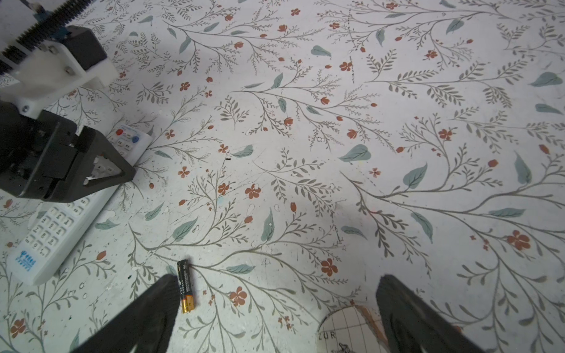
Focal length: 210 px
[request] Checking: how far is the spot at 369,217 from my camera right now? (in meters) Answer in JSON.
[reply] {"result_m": 0.207}
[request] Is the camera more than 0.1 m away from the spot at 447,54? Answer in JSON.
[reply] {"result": true}
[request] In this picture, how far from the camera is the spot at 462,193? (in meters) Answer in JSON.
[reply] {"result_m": 0.203}
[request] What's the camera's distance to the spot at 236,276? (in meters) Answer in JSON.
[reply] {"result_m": 0.203}
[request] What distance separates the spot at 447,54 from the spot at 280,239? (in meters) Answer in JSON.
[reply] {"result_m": 0.302}
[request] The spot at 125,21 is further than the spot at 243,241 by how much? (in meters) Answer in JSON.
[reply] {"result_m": 0.181}
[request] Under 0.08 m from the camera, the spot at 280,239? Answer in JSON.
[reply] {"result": false}
